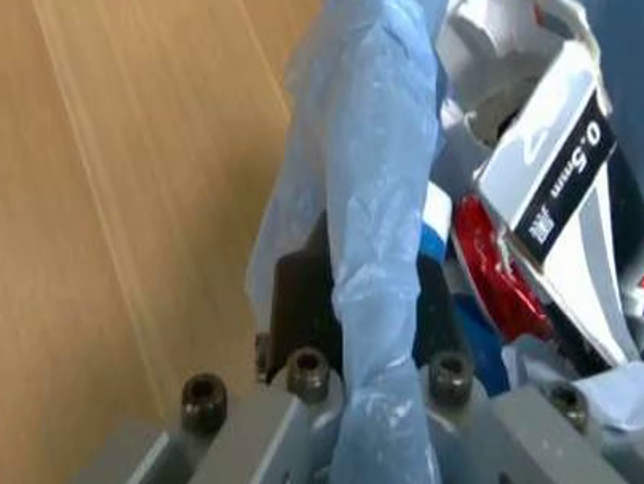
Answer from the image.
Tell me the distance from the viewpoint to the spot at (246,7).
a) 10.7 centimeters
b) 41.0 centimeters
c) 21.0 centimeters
b)
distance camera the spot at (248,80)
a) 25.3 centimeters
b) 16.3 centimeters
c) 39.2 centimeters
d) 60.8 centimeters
c)
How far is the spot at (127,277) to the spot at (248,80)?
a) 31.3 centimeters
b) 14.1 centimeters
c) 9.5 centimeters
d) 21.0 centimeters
b)
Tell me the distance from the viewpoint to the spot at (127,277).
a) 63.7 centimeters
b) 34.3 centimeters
b)
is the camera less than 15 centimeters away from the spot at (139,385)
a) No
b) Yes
a)
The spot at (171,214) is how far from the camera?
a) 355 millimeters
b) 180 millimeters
a)
